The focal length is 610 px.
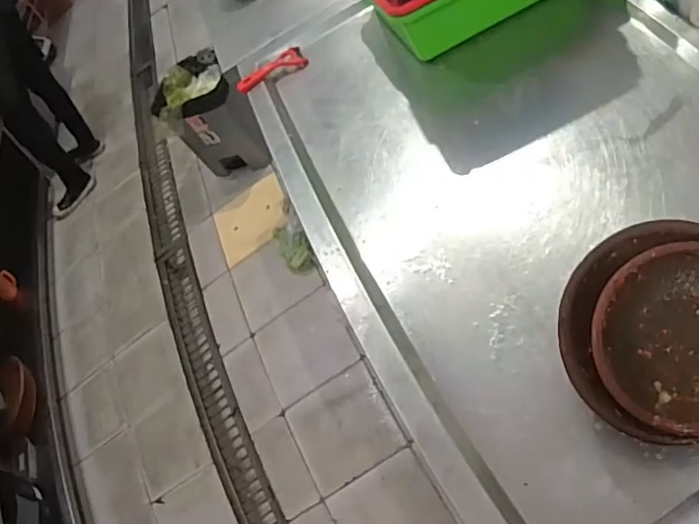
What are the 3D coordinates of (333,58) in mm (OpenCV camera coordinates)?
(-48, -388, 1139)

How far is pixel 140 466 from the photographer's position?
194.1 cm

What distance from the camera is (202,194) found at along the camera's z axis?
2.476 m

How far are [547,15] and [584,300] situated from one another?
0.616m

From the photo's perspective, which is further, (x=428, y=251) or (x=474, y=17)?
(x=474, y=17)

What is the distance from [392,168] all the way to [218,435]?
1297mm

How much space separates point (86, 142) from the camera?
9.891ft

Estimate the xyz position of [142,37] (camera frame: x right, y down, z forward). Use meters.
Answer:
(-1.385, -1.336, 3.485)

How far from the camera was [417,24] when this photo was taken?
0.965m

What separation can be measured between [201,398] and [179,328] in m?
0.304

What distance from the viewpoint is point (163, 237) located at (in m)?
2.463

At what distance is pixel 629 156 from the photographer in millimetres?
765

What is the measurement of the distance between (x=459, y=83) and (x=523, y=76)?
0.351 ft

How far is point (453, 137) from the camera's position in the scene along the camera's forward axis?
91.3 centimetres

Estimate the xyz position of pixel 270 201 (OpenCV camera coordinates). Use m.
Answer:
(-0.303, -0.218, 2.258)

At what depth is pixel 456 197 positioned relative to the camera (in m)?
0.855

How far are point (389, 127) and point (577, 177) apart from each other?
1.080ft

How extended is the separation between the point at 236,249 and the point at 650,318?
5.894 ft

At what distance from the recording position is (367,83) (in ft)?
3.457
